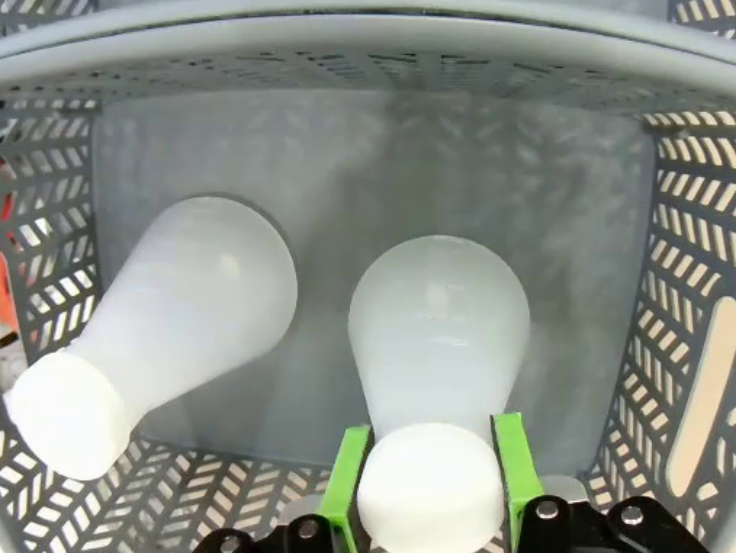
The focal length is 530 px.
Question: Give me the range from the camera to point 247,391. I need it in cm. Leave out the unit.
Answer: 27.9

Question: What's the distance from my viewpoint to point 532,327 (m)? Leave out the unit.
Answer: 0.246

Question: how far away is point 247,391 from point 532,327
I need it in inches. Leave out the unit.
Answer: 6.1

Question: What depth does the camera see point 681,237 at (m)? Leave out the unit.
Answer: 0.193

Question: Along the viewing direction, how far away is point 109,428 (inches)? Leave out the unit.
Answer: 5.3

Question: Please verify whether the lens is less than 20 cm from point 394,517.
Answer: Yes.

